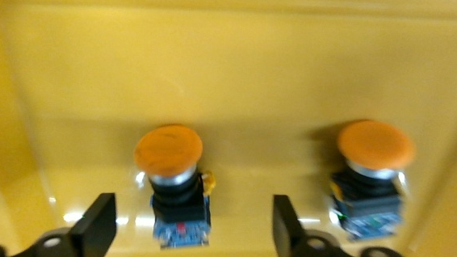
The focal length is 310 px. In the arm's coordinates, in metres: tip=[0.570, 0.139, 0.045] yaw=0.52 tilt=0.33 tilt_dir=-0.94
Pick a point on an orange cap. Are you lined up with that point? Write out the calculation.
Orange cap: pixel (169, 149)
Spot straight below the gripper: (198, 175)
Gap right in the picture ≈ -0.016 m
Gap up in the picture ≈ 0.015 m
Picture right, in the arm's axes = (cos(yaw), sin(yaw)) = (cos(0.52), sin(0.52)) = (0.868, 0.497)
Picture up, in the arm's axes = (-sin(yaw), cos(yaw)) = (-0.497, 0.868)
Move = gap right × picture right + gap up × picture up = -0.016 × (0.868, 0.497) + 0.015 × (-0.497, 0.868) = (-0.021, 0.005) m
Target = tip + move = (0.570, 0.139) + (-0.021, 0.005) = (0.549, 0.144) m
Distance to move = √((-0.021)² + 0.005²) = 0.022 m
Lined up (within 0.02 m)? 0.022 ≥ 0.02, so no
